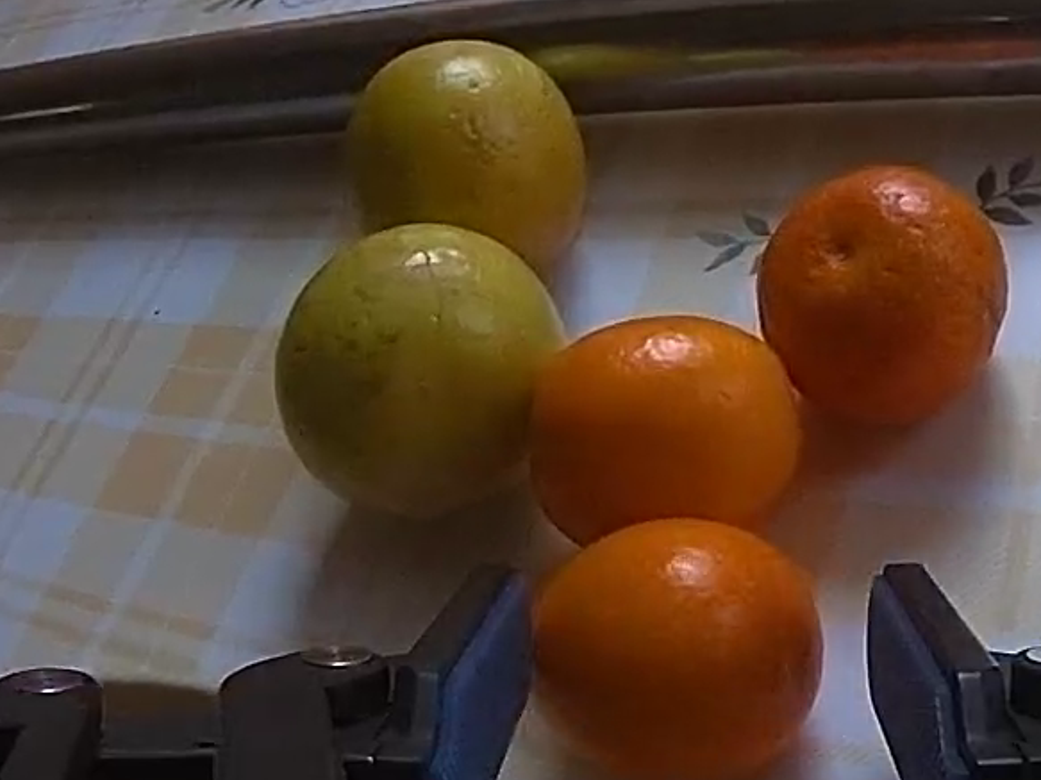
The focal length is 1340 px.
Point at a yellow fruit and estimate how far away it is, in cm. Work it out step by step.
Pixel: (415, 345)
Opposite edges: (366, 505), (457, 227)
Size in the image = sqrt((457 - 366)**2 + (505 - 227)**2) = 293 px
Real size ~ 4.6 cm
Distance from the camera = focal length * real size / size in the image = 1340 * 4.6 / 293 = 21.0 cm
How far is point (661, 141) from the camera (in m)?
0.274
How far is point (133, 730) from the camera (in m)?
0.086
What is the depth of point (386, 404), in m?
0.197
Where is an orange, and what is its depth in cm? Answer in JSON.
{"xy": [682, 652], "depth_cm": 16.0}
